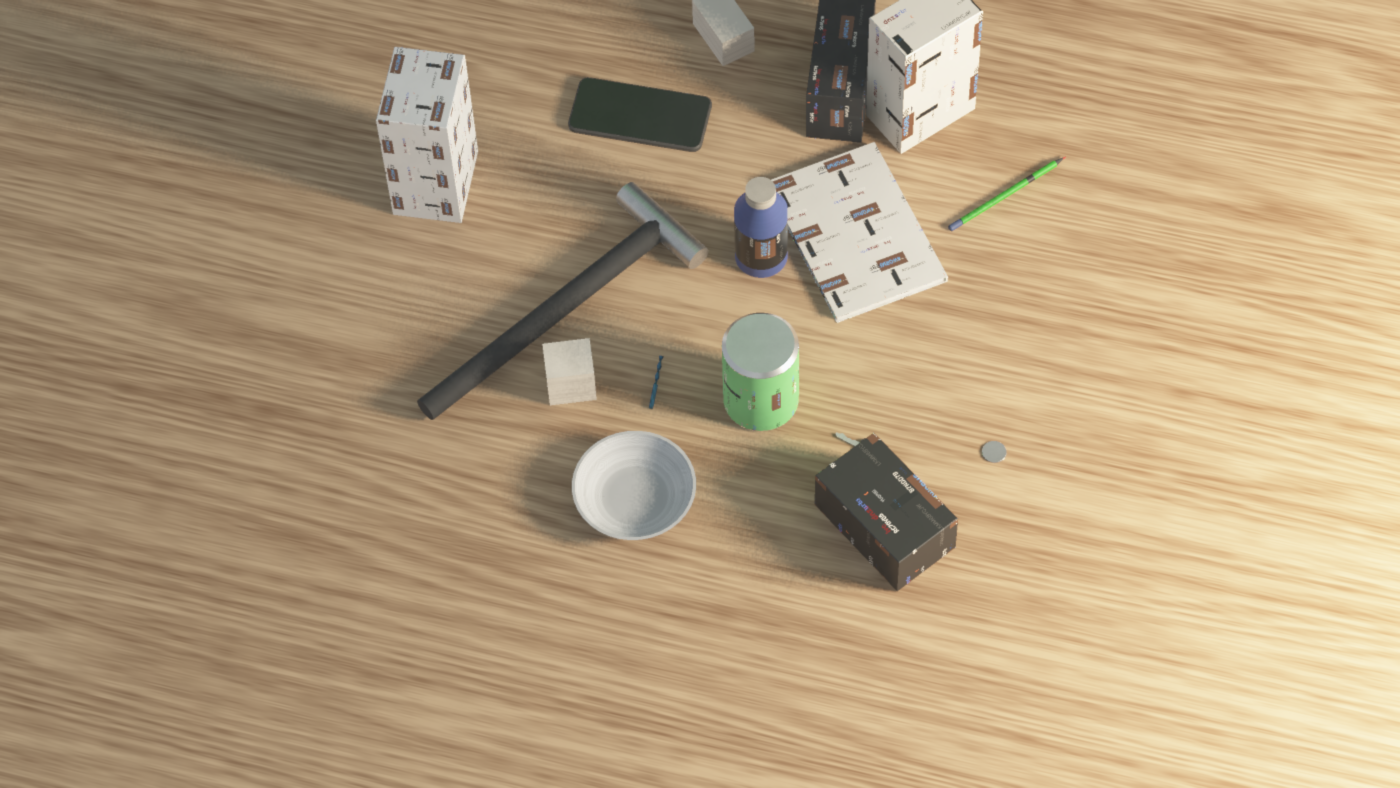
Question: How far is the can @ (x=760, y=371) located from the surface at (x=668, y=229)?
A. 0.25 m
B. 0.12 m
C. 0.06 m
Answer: A

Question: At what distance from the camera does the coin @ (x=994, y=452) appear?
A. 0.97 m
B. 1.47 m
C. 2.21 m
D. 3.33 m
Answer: D

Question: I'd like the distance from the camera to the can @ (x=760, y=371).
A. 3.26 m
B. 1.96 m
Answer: A

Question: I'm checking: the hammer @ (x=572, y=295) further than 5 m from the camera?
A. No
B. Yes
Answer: A

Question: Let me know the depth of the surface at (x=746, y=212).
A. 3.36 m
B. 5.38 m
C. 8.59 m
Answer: A

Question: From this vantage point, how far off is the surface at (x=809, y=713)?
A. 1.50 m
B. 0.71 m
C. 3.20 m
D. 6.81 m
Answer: C

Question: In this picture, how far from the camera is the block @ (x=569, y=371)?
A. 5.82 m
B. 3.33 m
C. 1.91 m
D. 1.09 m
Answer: B

